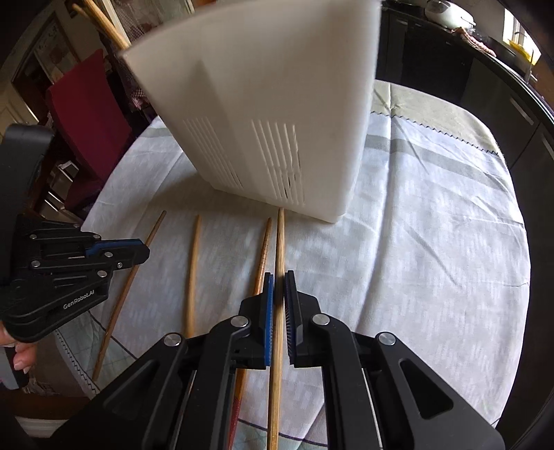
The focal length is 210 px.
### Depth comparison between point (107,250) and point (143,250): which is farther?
Point (143,250).

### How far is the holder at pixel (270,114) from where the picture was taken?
9.0 cm.

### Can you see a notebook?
No.

